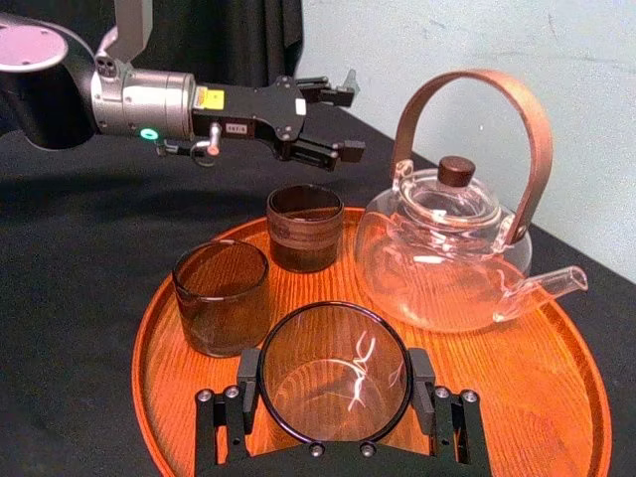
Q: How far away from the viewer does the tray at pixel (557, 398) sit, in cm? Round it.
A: Roughly 27 cm.
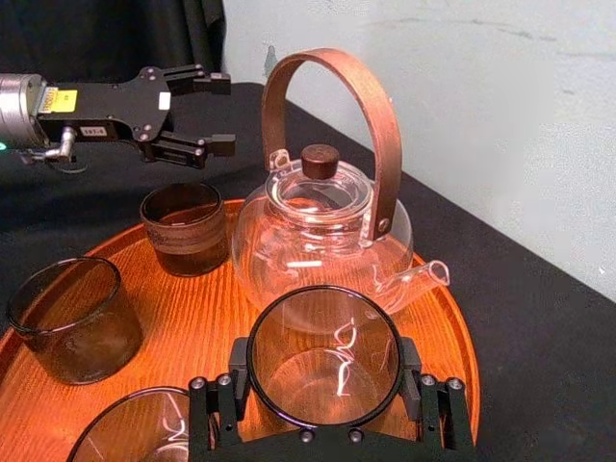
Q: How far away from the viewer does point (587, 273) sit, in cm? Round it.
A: Roughly 34 cm.
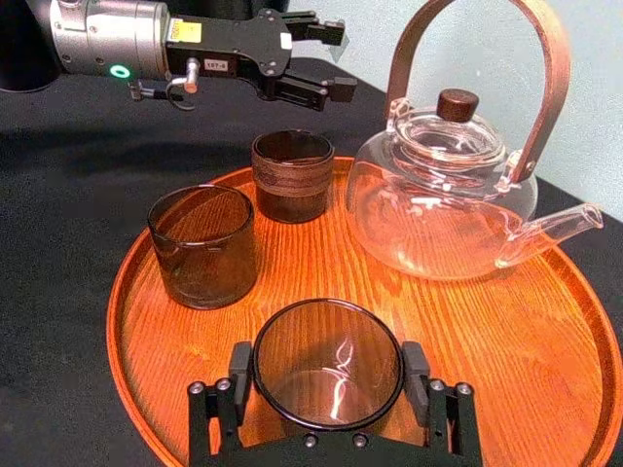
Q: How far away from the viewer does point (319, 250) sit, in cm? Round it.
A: Roughly 31 cm.
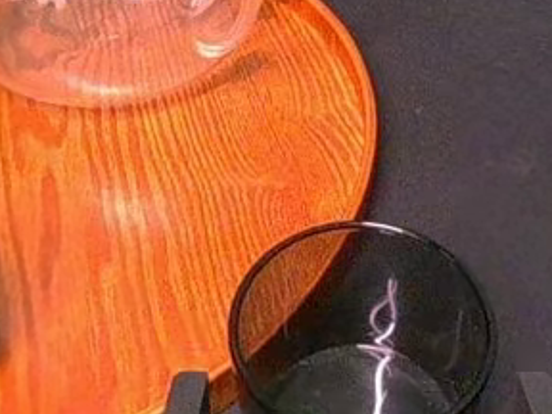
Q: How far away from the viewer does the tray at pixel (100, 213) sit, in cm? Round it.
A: Roughly 30 cm.
